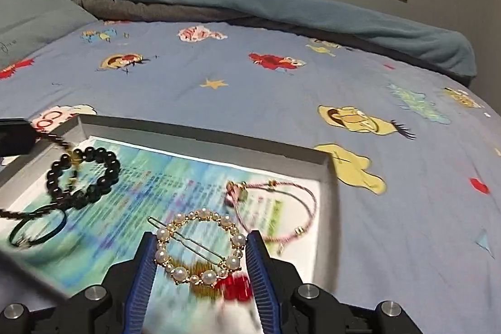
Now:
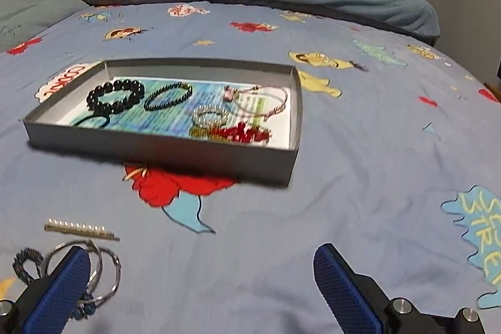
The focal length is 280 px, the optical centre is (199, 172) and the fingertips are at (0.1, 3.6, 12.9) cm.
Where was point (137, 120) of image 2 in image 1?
[100, 227]
